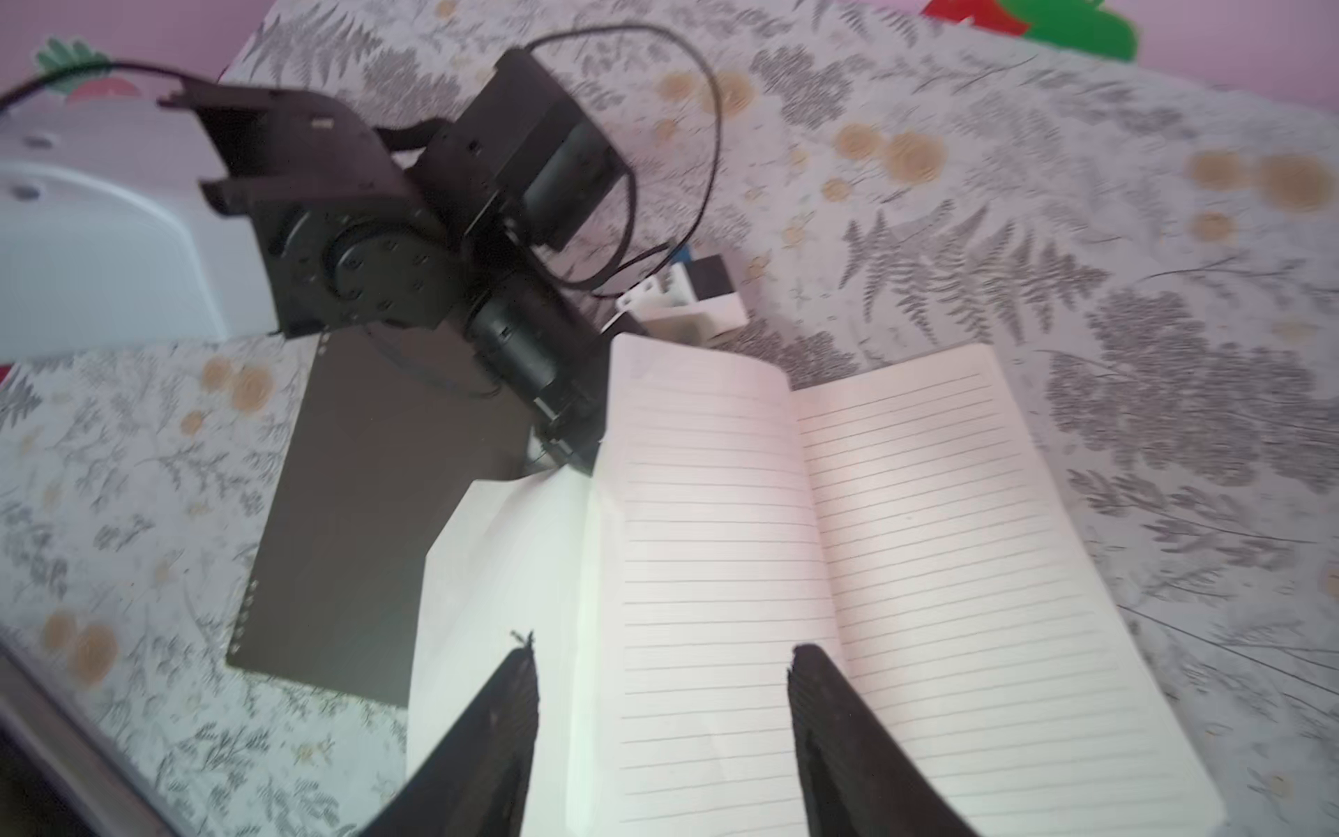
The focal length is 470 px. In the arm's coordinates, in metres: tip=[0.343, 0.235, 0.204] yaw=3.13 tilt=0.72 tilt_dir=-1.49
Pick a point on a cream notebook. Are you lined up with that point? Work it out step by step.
Cream notebook: at (942, 543)
Going straight down, the gripper lands at: (685, 604)
Error right in the picture ≈ 0.149 m
Error up in the picture ≈ 0.025 m
Picture right, in the arm's axes = (cos(yaw), sin(yaw)) = (cos(3.13), sin(3.13)) = (-1.000, 0.012)
Picture up, in the arm's axes = (-sin(yaw), cos(yaw)) = (-0.012, -1.000)
Move = error right × picture right + error up × picture up = 0.149 × (-1.000, 0.012) + 0.025 × (-0.012, -1.000) = (-0.149, -0.023) m
Target = tip + move = (0.343, 0.235) + (-0.149, -0.023) = (0.194, 0.212) m
Distance to move = √((-0.149)² + (-0.023)²) = 0.151 m
Lined up (within 0.02 m)? 0.151 ≥ 0.02, so no
